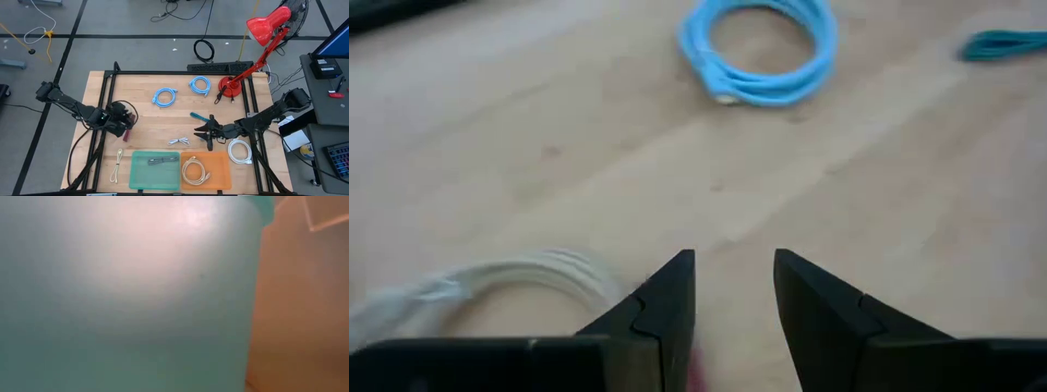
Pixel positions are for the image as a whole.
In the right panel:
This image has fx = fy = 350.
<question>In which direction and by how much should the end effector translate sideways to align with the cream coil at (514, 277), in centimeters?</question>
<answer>12.4 left</answer>
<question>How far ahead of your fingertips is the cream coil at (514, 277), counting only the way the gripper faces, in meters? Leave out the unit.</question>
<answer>0.088</answer>
